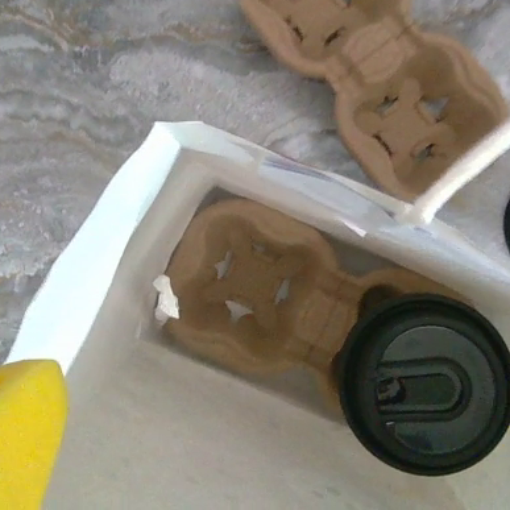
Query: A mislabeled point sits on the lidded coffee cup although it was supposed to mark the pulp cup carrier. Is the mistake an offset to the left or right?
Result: Right.
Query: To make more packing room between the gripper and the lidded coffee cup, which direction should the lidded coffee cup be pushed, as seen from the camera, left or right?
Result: Right.
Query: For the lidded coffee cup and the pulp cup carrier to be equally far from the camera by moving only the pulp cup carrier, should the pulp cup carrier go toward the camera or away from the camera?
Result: Toward the camera.
